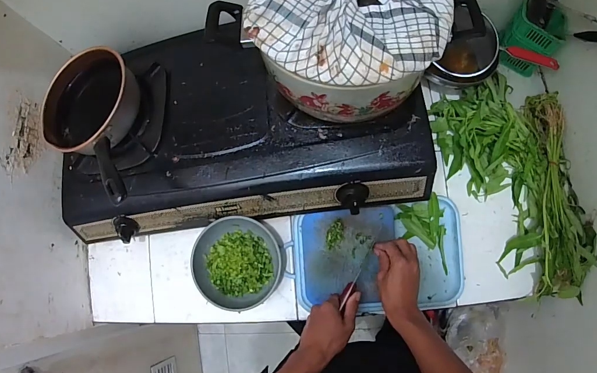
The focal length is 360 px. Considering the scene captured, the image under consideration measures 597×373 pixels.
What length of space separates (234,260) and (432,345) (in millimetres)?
360

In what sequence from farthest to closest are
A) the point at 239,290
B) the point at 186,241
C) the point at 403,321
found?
the point at 186,241
the point at 239,290
the point at 403,321

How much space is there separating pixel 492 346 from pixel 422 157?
796mm

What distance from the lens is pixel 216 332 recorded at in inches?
55.29

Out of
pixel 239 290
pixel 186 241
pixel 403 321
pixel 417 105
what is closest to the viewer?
pixel 403 321

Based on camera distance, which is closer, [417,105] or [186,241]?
[417,105]

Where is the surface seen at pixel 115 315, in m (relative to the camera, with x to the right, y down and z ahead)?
(-0.409, 0.268, 0.680)

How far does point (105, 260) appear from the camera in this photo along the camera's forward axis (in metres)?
0.702

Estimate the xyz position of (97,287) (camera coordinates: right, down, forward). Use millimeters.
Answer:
(-459, 210, 696)

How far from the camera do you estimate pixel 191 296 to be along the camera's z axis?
66.4cm

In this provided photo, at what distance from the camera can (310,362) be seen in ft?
1.542

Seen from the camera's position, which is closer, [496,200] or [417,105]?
[417,105]

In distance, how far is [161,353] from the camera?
110.1 cm

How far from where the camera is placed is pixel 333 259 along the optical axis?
2.054ft

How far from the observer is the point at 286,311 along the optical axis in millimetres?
646

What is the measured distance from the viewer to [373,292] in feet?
1.966

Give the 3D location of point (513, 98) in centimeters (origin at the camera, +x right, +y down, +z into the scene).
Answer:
(47.3, -21.7, 68.4)

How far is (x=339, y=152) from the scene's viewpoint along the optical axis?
56.0cm

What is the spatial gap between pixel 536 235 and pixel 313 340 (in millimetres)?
461

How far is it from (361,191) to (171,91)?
383mm

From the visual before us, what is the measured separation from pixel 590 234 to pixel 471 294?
0.946 feet

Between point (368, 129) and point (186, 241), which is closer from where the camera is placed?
point (368, 129)

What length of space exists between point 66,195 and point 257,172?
406 mm
